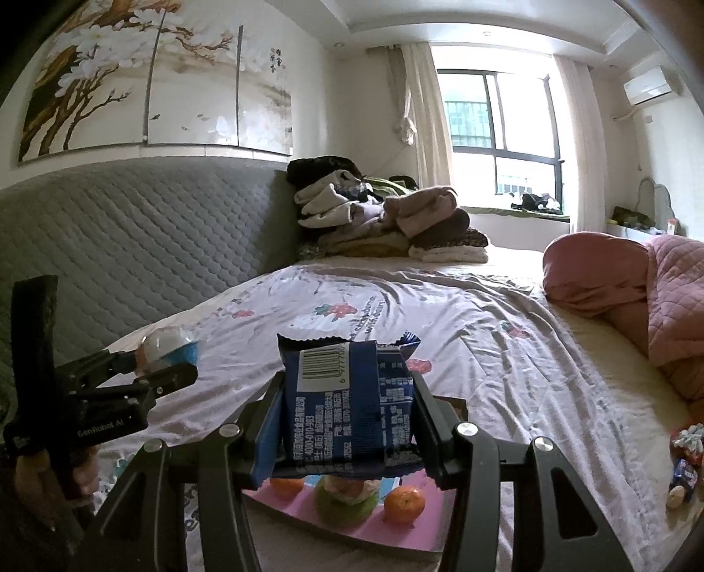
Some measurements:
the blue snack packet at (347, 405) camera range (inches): 3.8
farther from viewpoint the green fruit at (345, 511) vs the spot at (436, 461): green fruit at (345, 511)
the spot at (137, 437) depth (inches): 11.3
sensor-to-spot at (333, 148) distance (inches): 92.6
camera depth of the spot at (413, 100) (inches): 80.4
